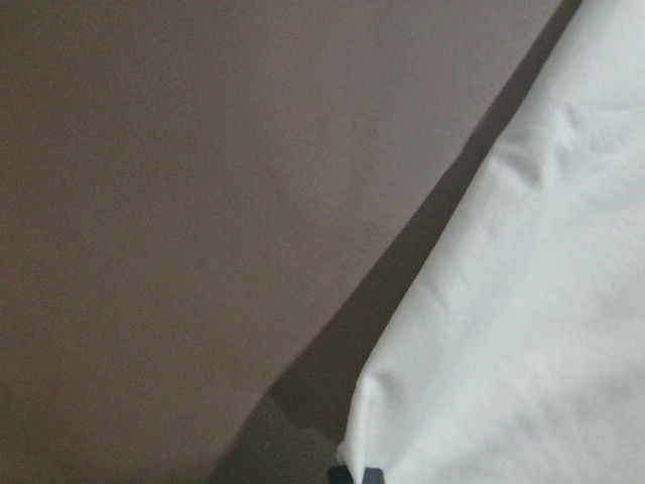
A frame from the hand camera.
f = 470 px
Compute the depth of the surface at <177, 339> in camera coordinates.
a. 17.8 cm
b. 29.0 cm
c. 47.2 cm
a

What is the distance between the camera and the surface at <351, 127>?
a. 7.4 cm
b. 29.6 cm
c. 11.8 cm
d. 18.6 cm
d

Based on this photo, what's the distance between the surface at <364, 15> and the surface at <351, 127>?
a. 6.3 cm
b. 4.5 cm
c. 3.2 cm
d. 8.9 cm
b

At what distance from the camera does the surface at <257, 337> appear?
a. 18.3 cm
b. 27.1 cm
a

How far from the surface at <257, 337> is the surface at <316, 224>?
a. 2.5 cm
b. 5.0 cm
b

Range to the surface at <364, 15>?
a. 18.6 cm
b. 65.9 cm
c. 43.2 cm
d. 28.4 cm
a

How far is the surface at <316, 224> from me, looking through this camera?
a. 18.5 cm
b. 34.1 cm
a

I want to know how far the surface at <202, 51> is from the surface at <528, 166>.
a. 4.6 cm
b. 8.0 cm
c. 13.8 cm
c

